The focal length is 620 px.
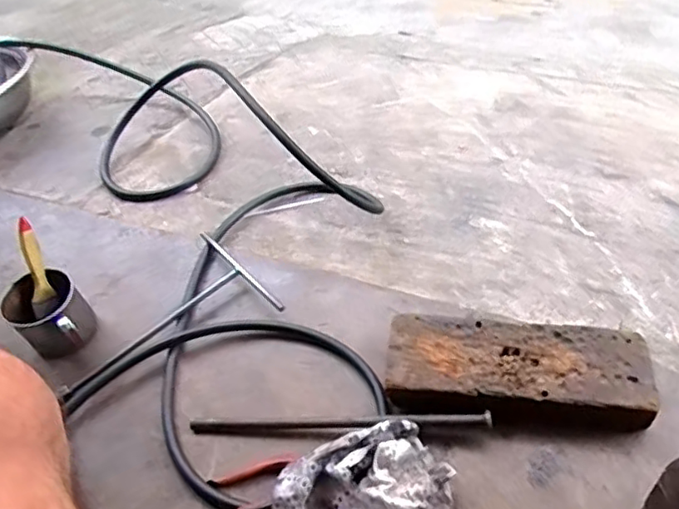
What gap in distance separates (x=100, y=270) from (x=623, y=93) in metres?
1.106

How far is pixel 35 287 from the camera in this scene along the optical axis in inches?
32.16

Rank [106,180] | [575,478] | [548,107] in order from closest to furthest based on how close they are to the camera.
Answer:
[575,478], [106,180], [548,107]

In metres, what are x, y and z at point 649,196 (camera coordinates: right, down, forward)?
(0.497, -0.093, 0.969)

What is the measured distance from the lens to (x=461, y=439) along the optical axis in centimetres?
69.1

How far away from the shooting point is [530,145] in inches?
43.49

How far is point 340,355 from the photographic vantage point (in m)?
0.782

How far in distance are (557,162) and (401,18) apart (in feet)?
3.003

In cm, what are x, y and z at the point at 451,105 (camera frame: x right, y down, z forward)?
(22.9, -30.4, 126.4)

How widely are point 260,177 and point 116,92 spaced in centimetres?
43.4

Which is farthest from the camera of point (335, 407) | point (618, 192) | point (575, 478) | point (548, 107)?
point (548, 107)

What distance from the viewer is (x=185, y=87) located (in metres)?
1.296

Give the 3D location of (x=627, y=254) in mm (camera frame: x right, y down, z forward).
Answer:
(417, 1, 874)

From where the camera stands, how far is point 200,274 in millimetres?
894

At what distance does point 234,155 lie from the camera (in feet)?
3.613

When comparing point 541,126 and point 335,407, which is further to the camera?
point 541,126

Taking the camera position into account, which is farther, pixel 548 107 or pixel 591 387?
pixel 548 107

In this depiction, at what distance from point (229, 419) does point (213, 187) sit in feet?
1.451

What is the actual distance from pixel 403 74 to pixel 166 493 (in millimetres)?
1039

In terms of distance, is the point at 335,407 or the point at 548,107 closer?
the point at 335,407

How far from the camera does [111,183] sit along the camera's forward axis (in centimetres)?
108.6

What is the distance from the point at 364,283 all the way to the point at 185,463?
0.323 meters

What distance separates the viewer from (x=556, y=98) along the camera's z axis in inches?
51.48
